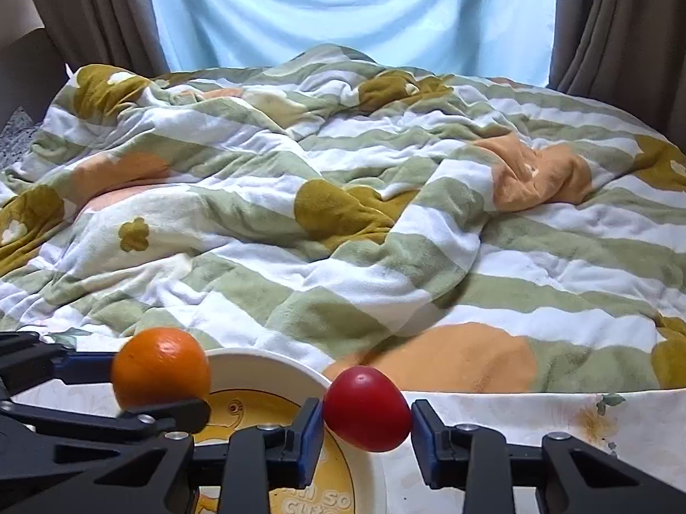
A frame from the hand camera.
Between the small red tomato at (366, 409) and the striped blanket at (331, 208), the one that lies farther from the camera is the striped blanket.
The width across the small red tomato at (366, 409) works out to 3.2 centimetres.
